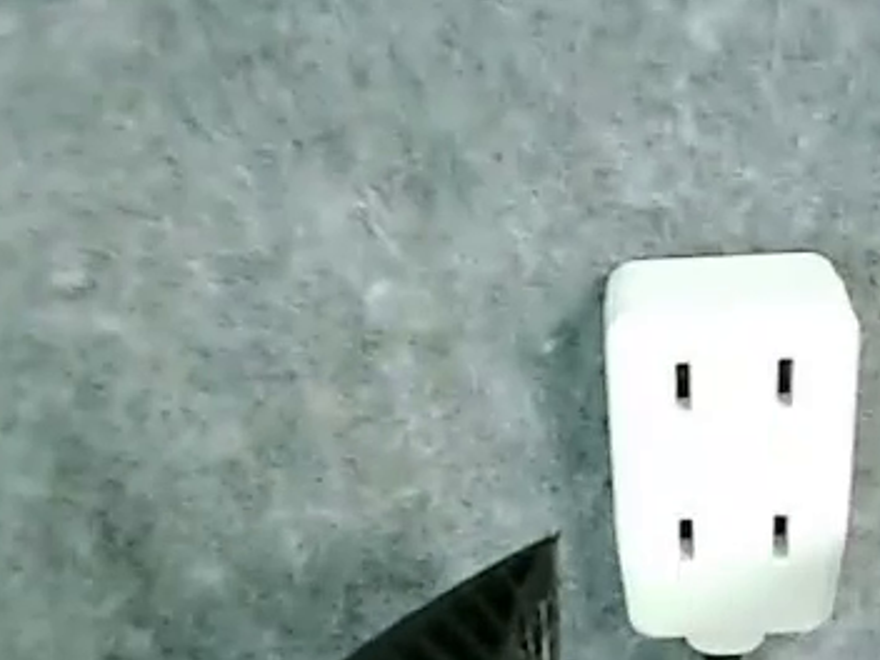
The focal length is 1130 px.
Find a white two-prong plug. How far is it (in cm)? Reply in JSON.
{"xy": [731, 348], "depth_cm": 12.9}
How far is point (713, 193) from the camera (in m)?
0.142
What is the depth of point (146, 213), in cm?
14.4
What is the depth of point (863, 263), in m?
0.146
